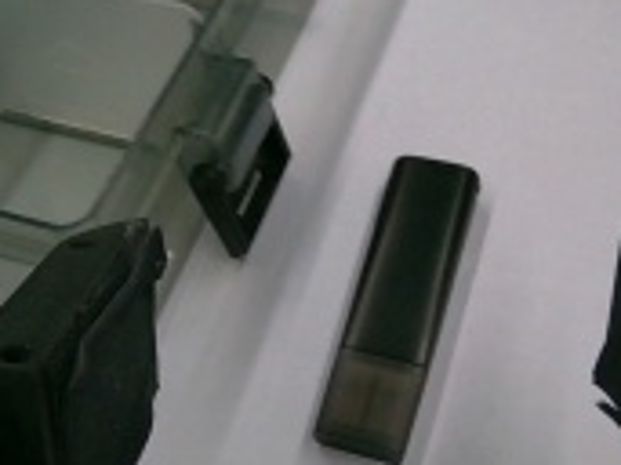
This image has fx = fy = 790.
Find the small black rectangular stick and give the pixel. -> x=397, y=310
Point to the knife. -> knife not found
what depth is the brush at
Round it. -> not in the image
